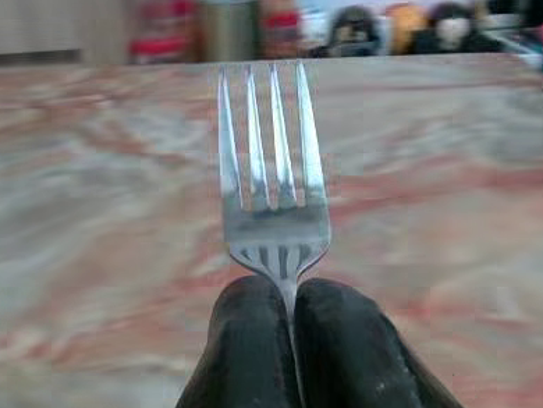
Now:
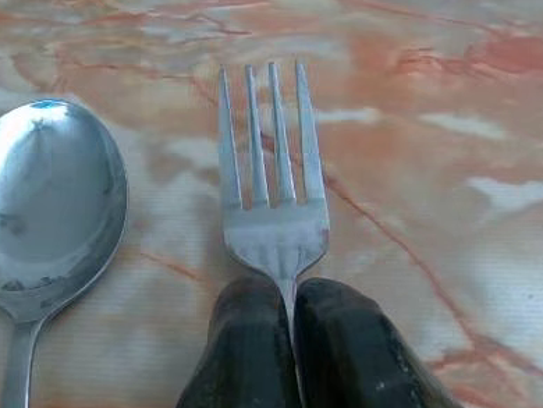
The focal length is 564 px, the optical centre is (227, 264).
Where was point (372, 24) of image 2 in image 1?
[453, 354]
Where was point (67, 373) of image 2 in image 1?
out of view
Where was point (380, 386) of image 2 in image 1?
on the gripper
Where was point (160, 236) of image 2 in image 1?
out of view
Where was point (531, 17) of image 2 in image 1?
out of view
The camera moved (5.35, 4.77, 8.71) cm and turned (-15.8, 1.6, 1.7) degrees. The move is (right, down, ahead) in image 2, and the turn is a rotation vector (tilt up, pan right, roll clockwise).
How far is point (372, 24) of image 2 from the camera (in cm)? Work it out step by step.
Match in image 1: (453, 354)
Lens distortion: small
Corrected for the turn = (453, 354) rotated by (15.8, -1.6, -1.7) degrees = (434, 191)
Disparity in y = 191 - 24 = 167 px
Pixels from centre = 191 - 264 = -73 px
Depth = (focal length * move down - pixels from centre * move ahead) / disparity = (564 * 4.77 - (-73) * 8.71) / 167 = (2690.28 - (-635.83)) / 167 = 3326.11 / 167 = 19.9 cm
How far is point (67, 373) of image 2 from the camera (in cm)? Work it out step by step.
Match in image 1: out of view, so can't triangulate
Estimated depth: about 11.3 cm
